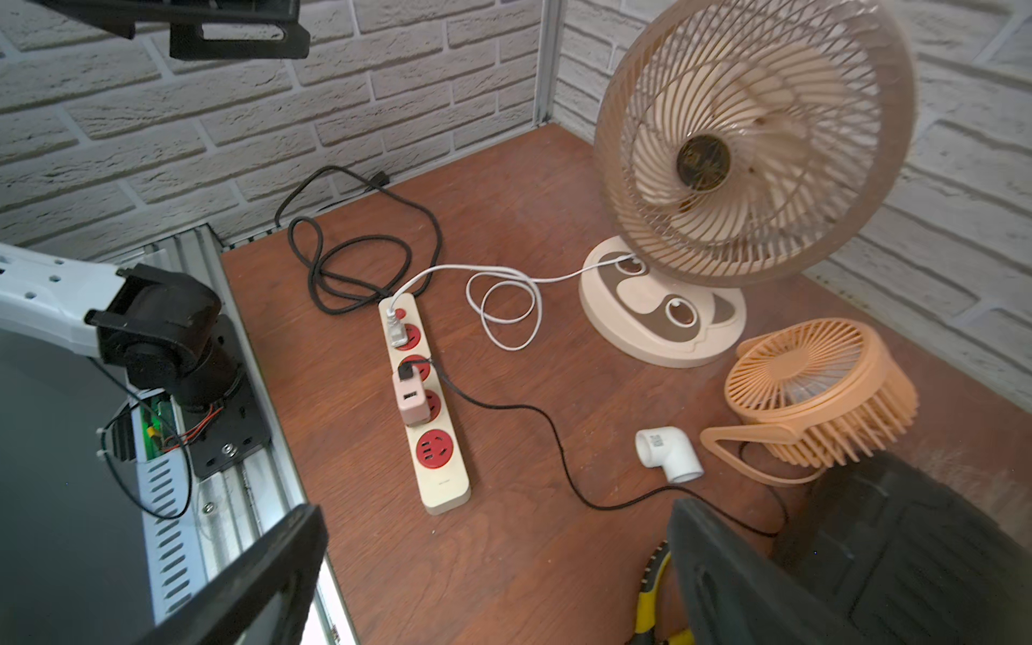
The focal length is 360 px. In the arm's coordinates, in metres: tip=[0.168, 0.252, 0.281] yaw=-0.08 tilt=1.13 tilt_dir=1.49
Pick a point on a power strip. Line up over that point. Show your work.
Power strip: at (442, 480)
Spot straight below the gripper: (499, 594)
Error right in the image ≈ -0.054 m
Error up in the image ≈ 0.080 m
Image right, in the arm's axes = (cos(yaw), sin(yaw)) = (cos(-0.08), sin(-0.08)) = (0.997, -0.080)
Image up, in the arm's axes = (-sin(yaw), cos(yaw)) = (0.080, 0.997)
Move = error right * image right + error up * image up = -0.054 * (0.997, -0.080) + 0.080 * (0.080, 0.997) = (-0.047, 0.084) m
New position = tip + move = (0.168, 0.252) + (-0.047, 0.084) = (0.121, 0.336) m
Length of the move = sqrt((-0.047)^2 + 0.084^2) = 0.096 m
Lined up to begin with (within 0.02 m)? 0.096 >= 0.02, so no
